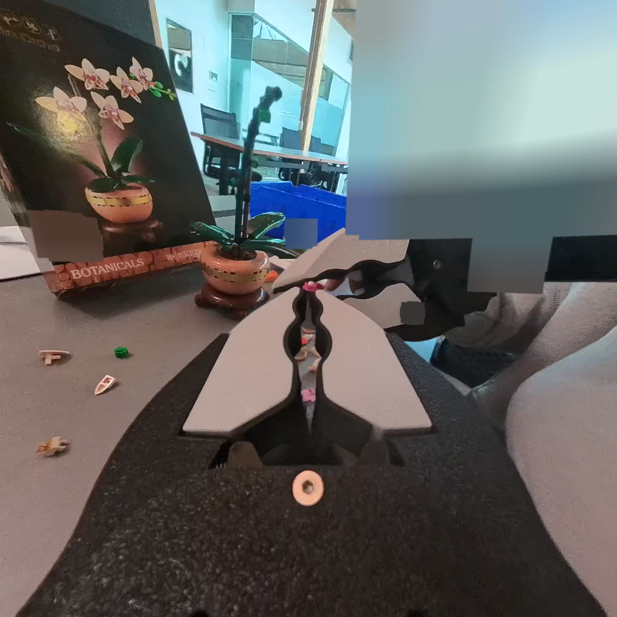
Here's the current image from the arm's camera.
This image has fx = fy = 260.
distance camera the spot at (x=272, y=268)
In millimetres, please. 472
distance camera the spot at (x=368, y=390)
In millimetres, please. 73
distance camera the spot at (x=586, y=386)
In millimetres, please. 163
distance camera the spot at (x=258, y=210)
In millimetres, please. 585
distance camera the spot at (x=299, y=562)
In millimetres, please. 41
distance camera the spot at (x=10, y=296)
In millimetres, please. 277
